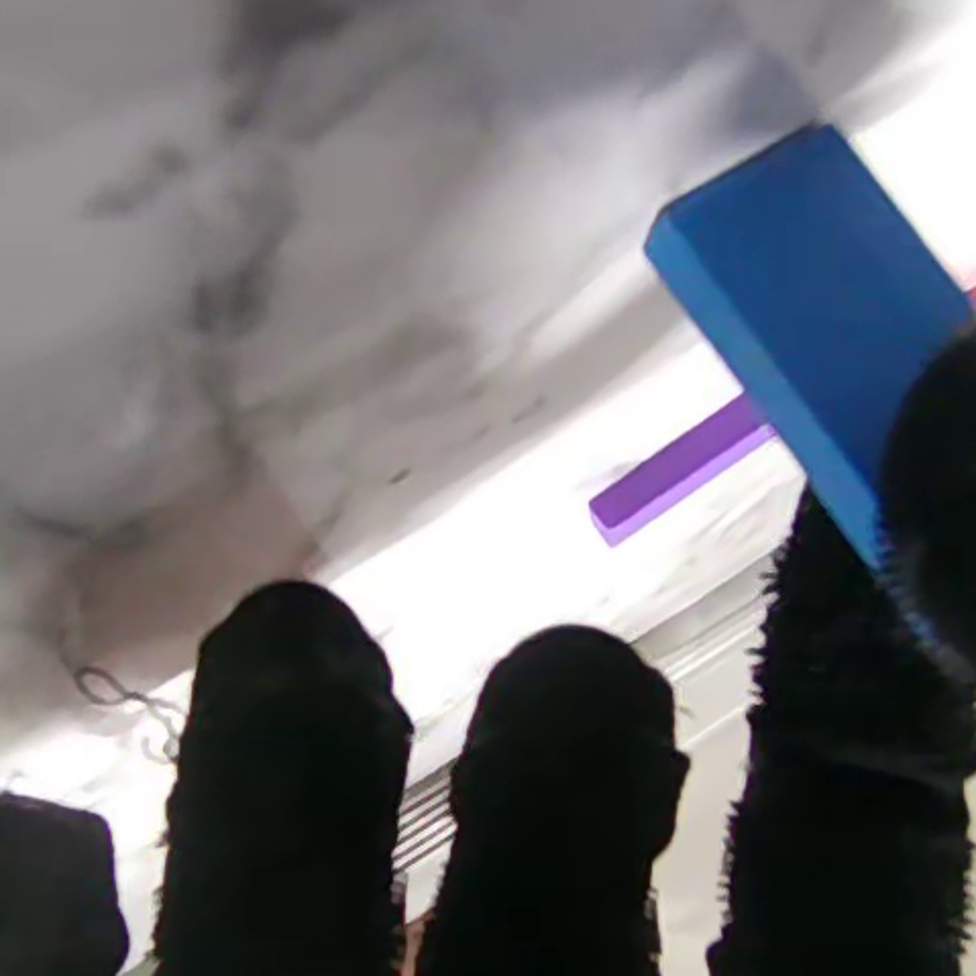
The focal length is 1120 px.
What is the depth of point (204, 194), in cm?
5.7
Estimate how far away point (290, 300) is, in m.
0.071
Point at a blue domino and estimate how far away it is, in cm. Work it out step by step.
Location: (801, 272)
Opposite edges: (752, 397), (938, 264)
Apparent size = sqrt((938 - 752)^2 + (397 - 264)^2) = 229 px
Actual size ≈ 2.1 cm
Depth = focal length * actual size / apparent size = 1120 * 2.1 / 229 = 10.3 cm
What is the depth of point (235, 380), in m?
0.076
